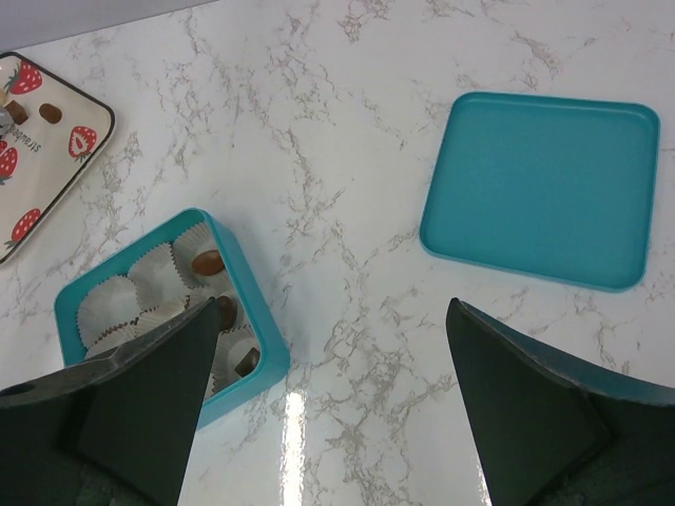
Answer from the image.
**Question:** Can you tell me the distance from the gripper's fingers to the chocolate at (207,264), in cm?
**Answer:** ~31 centimetres.

